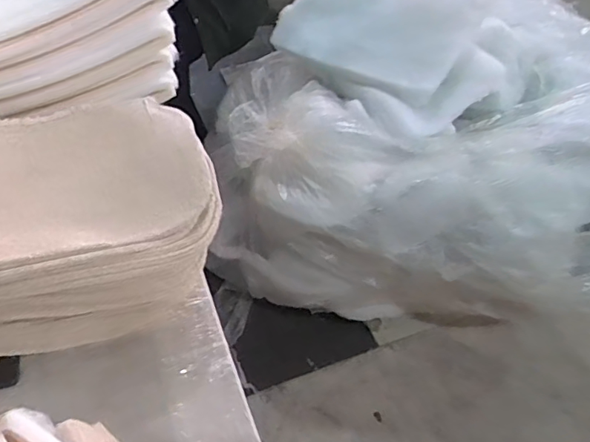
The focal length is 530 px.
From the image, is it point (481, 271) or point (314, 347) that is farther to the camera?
point (314, 347)

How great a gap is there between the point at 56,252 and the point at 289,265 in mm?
844

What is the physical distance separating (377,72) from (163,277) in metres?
0.874

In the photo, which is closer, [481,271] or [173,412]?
[173,412]

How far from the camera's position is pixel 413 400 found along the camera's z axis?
147.9cm

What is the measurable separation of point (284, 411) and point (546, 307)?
702 millimetres

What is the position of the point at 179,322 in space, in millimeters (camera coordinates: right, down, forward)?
(-173, 149, 752)

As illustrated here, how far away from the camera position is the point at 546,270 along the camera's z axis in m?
1.272

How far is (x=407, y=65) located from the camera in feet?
4.085

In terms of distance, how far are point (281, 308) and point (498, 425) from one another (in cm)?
64.7

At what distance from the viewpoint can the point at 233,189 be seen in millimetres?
1489

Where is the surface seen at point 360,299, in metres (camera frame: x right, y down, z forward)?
(0.163, 0.210, 1.424)

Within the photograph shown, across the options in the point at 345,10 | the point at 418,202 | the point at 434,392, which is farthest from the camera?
the point at 434,392

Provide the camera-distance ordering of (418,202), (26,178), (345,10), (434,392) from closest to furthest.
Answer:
(26,178) → (418,202) → (345,10) → (434,392)

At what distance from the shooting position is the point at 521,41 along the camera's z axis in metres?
1.350

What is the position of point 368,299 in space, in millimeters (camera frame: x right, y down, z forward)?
(183, 210, 1418)

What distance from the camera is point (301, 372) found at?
4.909 feet

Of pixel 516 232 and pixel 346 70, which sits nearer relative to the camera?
pixel 516 232

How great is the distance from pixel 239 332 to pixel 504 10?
122.2 cm

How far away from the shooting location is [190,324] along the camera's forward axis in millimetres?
750

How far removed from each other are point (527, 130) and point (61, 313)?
3.534 ft

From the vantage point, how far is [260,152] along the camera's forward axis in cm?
123.6

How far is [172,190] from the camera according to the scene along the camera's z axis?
0.668 meters
